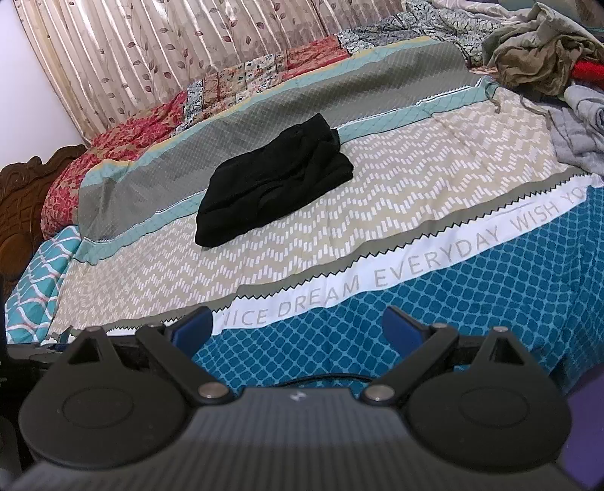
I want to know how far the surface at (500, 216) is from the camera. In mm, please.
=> 241 mm
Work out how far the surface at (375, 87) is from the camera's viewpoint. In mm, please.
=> 616 mm
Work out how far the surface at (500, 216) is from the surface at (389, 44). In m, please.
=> 0.696 m
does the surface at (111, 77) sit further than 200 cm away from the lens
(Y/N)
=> N
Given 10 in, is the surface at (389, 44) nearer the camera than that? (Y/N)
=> N
